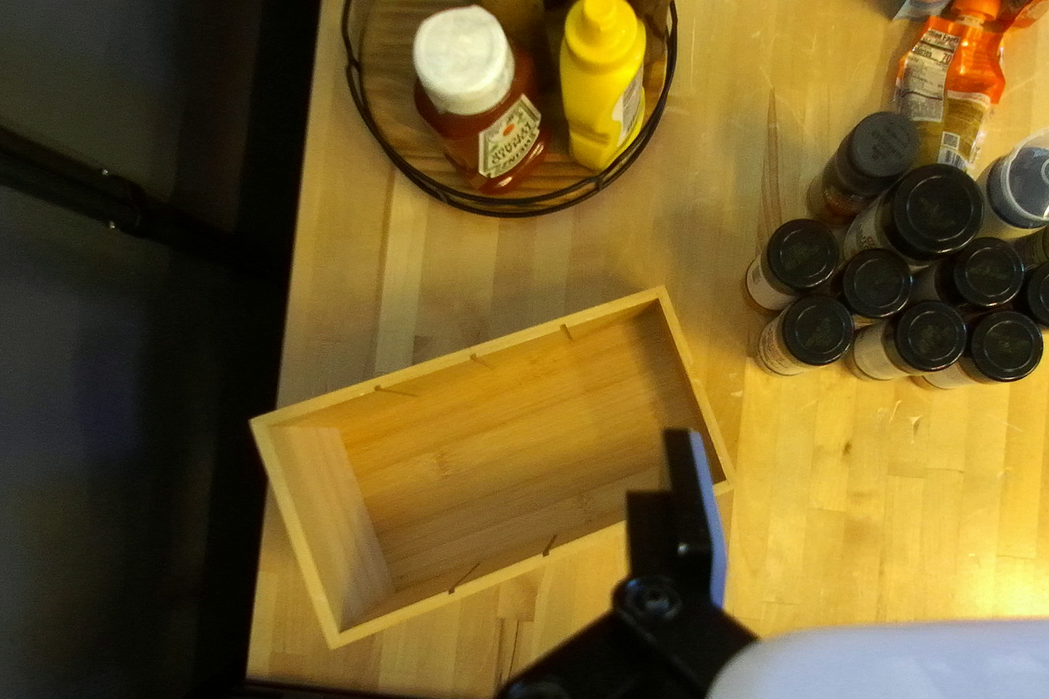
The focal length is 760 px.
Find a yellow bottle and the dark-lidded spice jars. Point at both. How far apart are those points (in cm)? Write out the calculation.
Yellow bottle: at (600, 86), depth ≈ 44.0 cm
Dark-lidded spice jars: at (930, 211), depth ≈ 44.8 cm
Gap in the image plane ≈ 20.7 cm
Depth gap = 44.8 - 44.0 = 0.8 cm
Distance = sqrt(gap in the image plane^2 + depth gap^2) = sqrt(20.7^2 + 0.8^2) = 20.7 cm
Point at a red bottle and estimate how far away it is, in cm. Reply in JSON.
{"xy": [521, 93], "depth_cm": 47.3}
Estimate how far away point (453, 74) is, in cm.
42.7
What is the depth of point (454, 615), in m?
0.577
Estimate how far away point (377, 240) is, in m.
0.590
